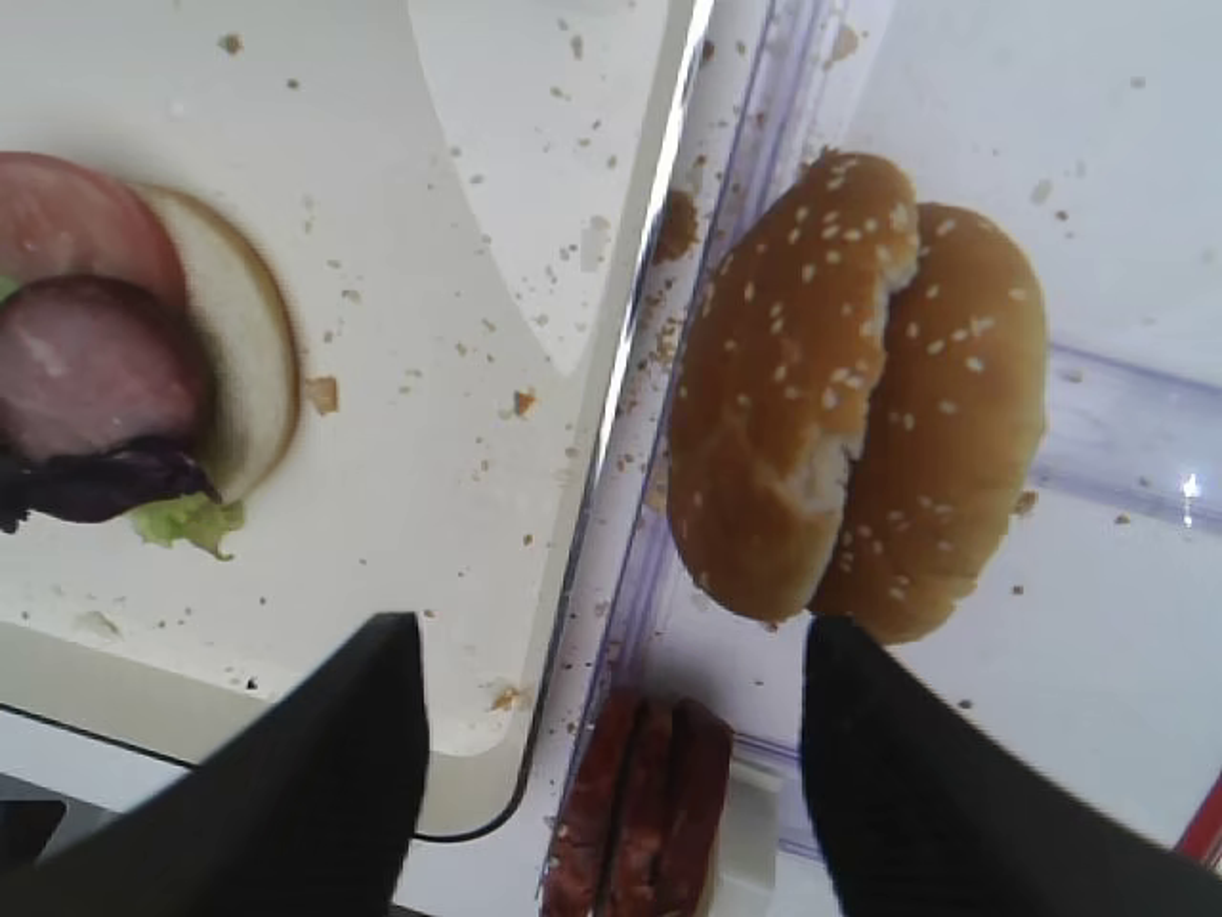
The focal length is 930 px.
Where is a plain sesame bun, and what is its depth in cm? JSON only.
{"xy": [783, 354], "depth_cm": 14.5}
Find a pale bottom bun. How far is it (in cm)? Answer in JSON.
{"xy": [235, 304], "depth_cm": 23.6}
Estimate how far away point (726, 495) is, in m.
0.155
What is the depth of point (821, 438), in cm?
14.1
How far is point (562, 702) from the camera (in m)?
0.278
